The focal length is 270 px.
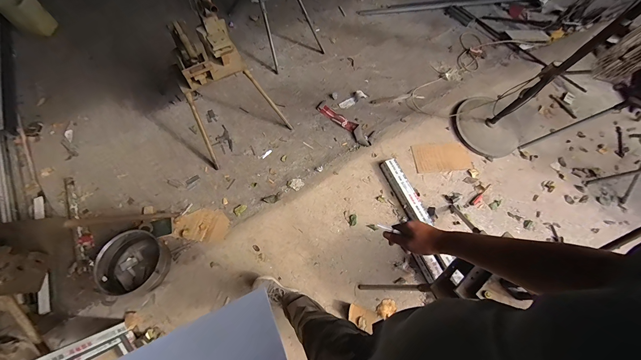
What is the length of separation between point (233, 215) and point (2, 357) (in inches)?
41.63

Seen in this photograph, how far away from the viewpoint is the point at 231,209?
1459 mm

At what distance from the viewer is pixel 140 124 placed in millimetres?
1665

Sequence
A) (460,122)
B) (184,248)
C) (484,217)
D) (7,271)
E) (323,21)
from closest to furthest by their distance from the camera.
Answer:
(7,271) → (184,248) → (484,217) → (460,122) → (323,21)

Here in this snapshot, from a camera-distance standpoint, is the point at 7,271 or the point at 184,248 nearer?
the point at 7,271

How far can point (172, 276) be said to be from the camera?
1296mm

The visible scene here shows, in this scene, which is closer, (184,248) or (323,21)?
(184,248)

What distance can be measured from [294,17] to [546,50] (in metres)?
1.891

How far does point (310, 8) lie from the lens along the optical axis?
2093 millimetres

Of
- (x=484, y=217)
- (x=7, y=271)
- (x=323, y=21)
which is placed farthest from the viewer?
(x=323, y=21)

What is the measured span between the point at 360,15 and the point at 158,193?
199.1cm

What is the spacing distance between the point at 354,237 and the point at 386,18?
178.5cm

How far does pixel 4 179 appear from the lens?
1403 millimetres

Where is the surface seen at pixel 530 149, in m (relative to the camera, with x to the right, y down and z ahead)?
(1.313, -0.193, 1.685)

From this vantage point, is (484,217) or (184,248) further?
(484,217)

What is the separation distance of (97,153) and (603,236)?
9.628 ft

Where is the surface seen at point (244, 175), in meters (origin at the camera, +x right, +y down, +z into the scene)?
(-0.438, -0.028, 1.555)

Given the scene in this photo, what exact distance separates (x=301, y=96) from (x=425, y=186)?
3.191 ft

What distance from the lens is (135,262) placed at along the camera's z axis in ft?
4.316

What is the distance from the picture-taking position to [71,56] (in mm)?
1850

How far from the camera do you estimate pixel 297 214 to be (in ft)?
4.756

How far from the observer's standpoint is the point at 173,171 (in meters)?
1.555

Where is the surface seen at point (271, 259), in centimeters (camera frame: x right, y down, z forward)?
(-24.4, 40.0, 135.5)
